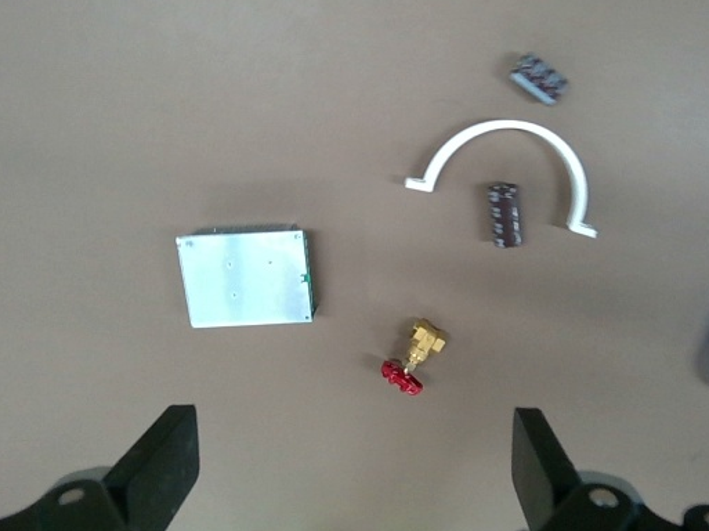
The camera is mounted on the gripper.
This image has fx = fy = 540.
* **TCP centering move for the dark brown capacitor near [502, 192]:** 0.123 m right, then 0.070 m up
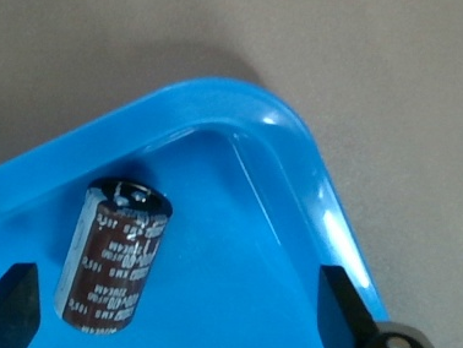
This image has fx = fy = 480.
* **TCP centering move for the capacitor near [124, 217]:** 0.016 m left, then 0.031 m up
